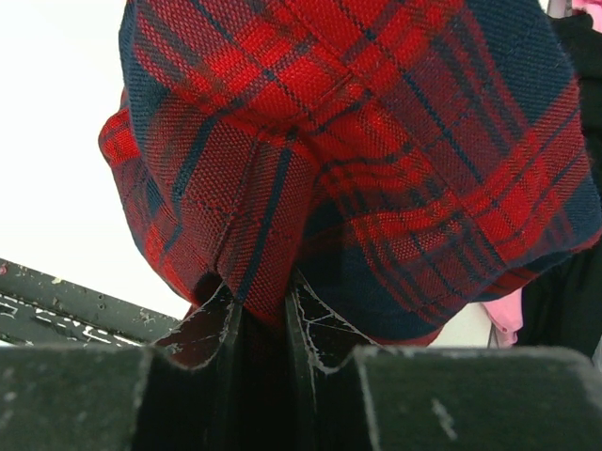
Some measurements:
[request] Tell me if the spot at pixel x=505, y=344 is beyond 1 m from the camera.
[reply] no
